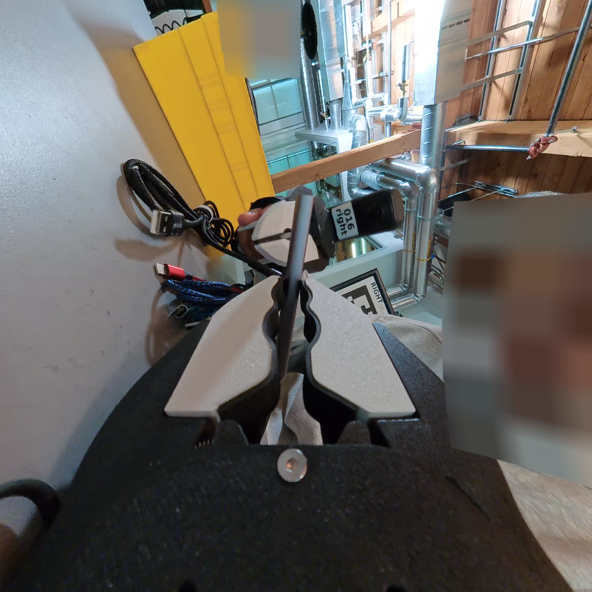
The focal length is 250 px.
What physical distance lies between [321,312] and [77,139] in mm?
133

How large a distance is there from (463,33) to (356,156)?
1168 millimetres

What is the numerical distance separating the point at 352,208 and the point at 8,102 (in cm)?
26.3

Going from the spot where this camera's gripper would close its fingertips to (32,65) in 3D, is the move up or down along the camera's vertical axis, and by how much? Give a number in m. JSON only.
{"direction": "up", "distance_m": 0.082}

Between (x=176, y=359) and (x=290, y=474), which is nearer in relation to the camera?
(x=290, y=474)

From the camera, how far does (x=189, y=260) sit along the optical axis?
207 mm

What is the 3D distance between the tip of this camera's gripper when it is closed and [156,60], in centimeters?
30.2

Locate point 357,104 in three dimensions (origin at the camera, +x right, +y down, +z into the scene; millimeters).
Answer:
(935, -2898, 3756)

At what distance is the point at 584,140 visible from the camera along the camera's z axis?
1.698 metres

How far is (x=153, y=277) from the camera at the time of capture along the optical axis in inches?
5.37

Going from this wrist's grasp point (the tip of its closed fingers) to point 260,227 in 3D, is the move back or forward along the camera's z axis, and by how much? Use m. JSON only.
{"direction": "forward", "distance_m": 0.046}

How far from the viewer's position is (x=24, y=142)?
0.082 m

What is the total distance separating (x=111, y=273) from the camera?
10.3cm

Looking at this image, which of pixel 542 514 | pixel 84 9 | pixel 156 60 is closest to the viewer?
pixel 84 9

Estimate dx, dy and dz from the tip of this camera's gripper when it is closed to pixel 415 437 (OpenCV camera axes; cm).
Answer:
(3.0, 4.2, -8.6)

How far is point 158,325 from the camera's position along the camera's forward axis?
0.411ft

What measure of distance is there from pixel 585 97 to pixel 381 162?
1.642 m

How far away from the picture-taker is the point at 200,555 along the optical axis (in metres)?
0.039

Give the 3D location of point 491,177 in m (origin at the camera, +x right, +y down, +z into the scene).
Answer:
(2.214, -1.336, 2.807)

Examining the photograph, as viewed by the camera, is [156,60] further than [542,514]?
Yes

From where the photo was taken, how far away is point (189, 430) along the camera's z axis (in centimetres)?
6.0

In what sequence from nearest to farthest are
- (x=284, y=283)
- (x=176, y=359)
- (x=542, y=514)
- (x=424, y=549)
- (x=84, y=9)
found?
1. (x=424, y=549)
2. (x=176, y=359)
3. (x=284, y=283)
4. (x=84, y=9)
5. (x=542, y=514)

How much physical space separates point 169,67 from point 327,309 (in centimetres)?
33.5

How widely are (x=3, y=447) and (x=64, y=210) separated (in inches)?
2.99

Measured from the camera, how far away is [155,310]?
12.6cm

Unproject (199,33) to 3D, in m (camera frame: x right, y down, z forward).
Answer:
(-0.098, -0.266, 0.252)

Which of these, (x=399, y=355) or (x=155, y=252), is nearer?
(x=399, y=355)
